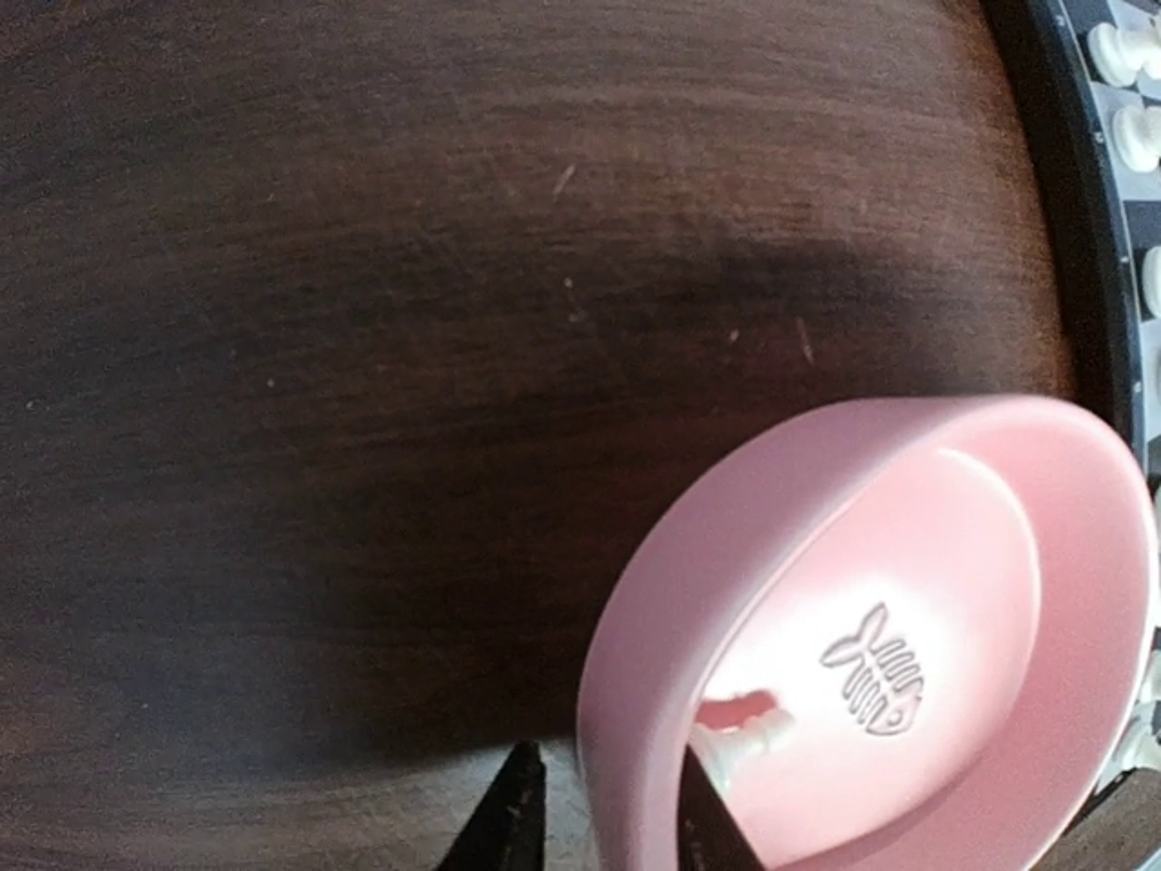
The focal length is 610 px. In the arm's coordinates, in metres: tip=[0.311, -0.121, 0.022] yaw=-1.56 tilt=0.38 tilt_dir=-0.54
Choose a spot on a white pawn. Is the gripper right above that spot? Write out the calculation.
White pawn: pixel (722, 752)
Where the gripper would land: (603, 769)
Offset right in the image: about 0.024 m
Offset up in the image: about -0.004 m
Image right, in the arm's axes = (cos(yaw), sin(yaw)) = (cos(-1.56), sin(-1.56)) = (0.011, -1.000)
Image up, in the arm's axes = (-sin(yaw), cos(yaw)) = (1.000, 0.011)
Move = offset right * image right + offset up * image up = 0.024 * (0.011, -1.000) + (-0.004) * (1.000, 0.011) = (-0.004, -0.024) m
Goal = tip + move = (0.311, -0.121) + (-0.004, -0.024) = (0.307, -0.145) m
Length of the move = sqrt((-0.004)^2 + (-0.024)^2) = 0.024 m
Lined up (within 0.02 m)? 0.024 >= 0.02, so no
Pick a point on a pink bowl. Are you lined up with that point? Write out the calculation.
Pink bowl: pixel (917, 576)
Where the gripper would land: (603, 769)
Offset right in the image: about 0.065 m
Offset up in the image: about 0.026 m
Image right, in the arm's axes = (cos(yaw), sin(yaw)) = (cos(-1.56), sin(-1.56)) = (0.011, -1.000)
Image up, in the arm's axes = (-sin(yaw), cos(yaw)) = (1.000, 0.011)
Move = offset right * image right + offset up * image up = 0.065 * (0.011, -1.000) + 0.026 * (1.000, 0.011) = (0.027, -0.065) m
Goal = tip + move = (0.311, -0.121) + (0.027, -0.065) = (0.338, -0.186) m
Length of the move = sqrt(0.027^2 + (-0.065)^2) = 0.070 m
Lined up (within 0.02 m)? 0.070 >= 0.02, so no
